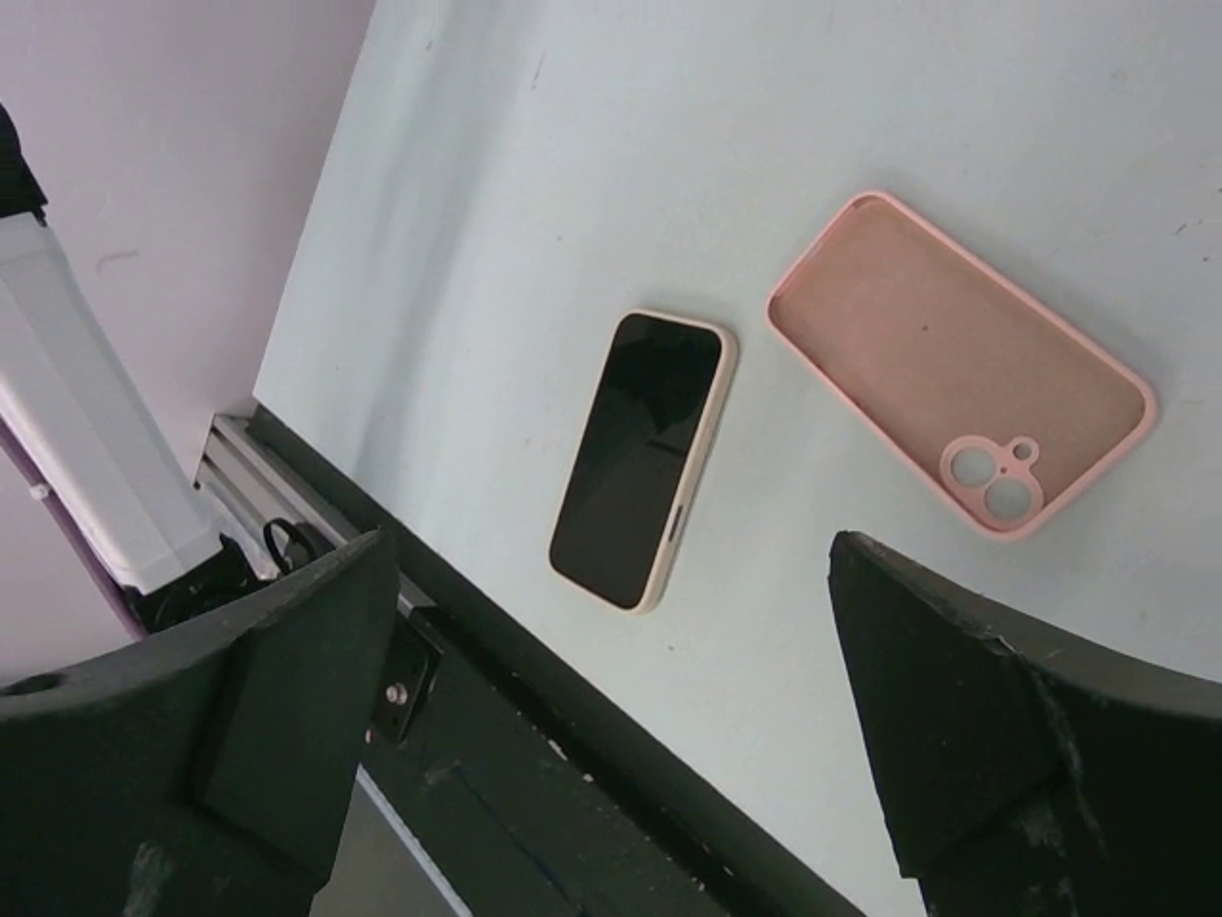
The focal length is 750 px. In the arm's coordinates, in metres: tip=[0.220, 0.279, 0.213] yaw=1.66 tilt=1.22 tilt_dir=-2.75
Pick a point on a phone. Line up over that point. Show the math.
Phone: at (669, 367)
Where the gripper would land: (931, 586)
Gap right in the picture ~ -0.111 m
Gap up in the picture ~ 0.112 m
Picture right, in the arm's axes = (cos(yaw), sin(yaw)) = (cos(1.66), sin(1.66)) = (-0.089, 0.996)
Picture up, in the arm's axes = (-sin(yaw), cos(yaw)) = (-0.996, -0.089)
Move = gap right * picture right + gap up * picture up = -0.111 * (-0.089, 0.996) + 0.112 * (-0.996, -0.089) = (-0.102, -0.121) m
Goal = tip + move = (0.220, 0.279) + (-0.102, -0.121) = (0.118, 0.158) m
Length of the move = sqrt((-0.102)**2 + (-0.121)**2) = 0.158 m
Lined up already (within 0.02 m)? 0.158 >= 0.02, so no
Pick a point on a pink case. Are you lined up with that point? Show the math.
Pink case: at (1007, 409)
Where the gripper would land: (931, 586)
Gap right in the picture ~ 0.036 m
Gap up in the picture ~ 0.064 m
Picture right, in the arm's axes = (cos(yaw), sin(yaw)) = (cos(1.66), sin(1.66)) = (-0.089, 0.996)
Picture up, in the arm's axes = (-sin(yaw), cos(yaw)) = (-0.996, -0.089)
Move = gap right * picture right + gap up * picture up = 0.036 * (-0.089, 0.996) + 0.064 * (-0.996, -0.089) = (-0.067, 0.030) m
Goal = tip + move = (0.220, 0.279) + (-0.067, 0.030) = (0.153, 0.309) m
Length of the move = sqrt((-0.067)**2 + 0.030**2) = 0.073 m
Lined up (within 0.02 m)? 0.073 >= 0.02, so no
